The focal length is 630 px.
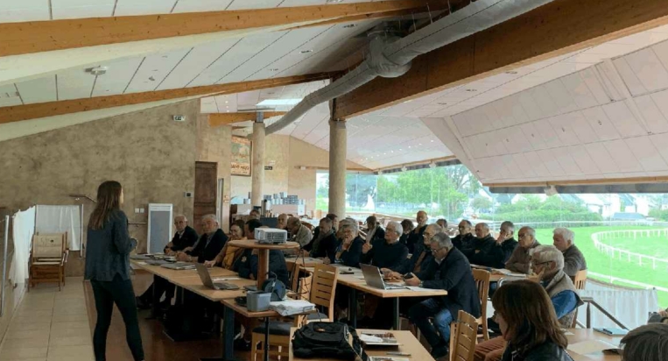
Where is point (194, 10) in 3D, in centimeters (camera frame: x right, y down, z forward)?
(-150, -184, 676)

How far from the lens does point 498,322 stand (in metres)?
2.77

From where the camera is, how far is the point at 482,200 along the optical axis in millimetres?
18613

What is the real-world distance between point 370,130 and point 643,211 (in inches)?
384

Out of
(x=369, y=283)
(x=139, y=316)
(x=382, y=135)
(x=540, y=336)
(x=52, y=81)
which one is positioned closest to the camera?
(x=540, y=336)

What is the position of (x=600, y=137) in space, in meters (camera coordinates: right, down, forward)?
(4.78, -0.78, 11.67)

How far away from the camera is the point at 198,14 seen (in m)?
6.88

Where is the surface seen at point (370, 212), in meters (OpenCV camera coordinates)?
(1.80, 1.57, 31.41)

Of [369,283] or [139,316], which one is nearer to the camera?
[369,283]

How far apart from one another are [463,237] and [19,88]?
7.23m

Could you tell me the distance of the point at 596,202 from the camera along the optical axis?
45.8 feet

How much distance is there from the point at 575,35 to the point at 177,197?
891cm

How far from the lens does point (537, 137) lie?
13.4 meters

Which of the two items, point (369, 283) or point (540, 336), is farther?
point (369, 283)

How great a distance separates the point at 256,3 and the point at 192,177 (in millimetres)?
7137

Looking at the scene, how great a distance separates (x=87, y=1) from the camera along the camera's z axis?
5.85m

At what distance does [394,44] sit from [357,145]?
17013 mm

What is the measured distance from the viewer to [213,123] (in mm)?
21600

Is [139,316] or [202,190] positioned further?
[202,190]

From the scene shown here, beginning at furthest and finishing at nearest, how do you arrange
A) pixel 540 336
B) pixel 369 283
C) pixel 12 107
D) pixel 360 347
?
pixel 12 107
pixel 369 283
pixel 360 347
pixel 540 336

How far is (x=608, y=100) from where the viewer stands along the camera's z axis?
1050cm

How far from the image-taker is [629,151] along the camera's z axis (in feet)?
37.7

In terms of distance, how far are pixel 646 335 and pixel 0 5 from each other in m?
5.79
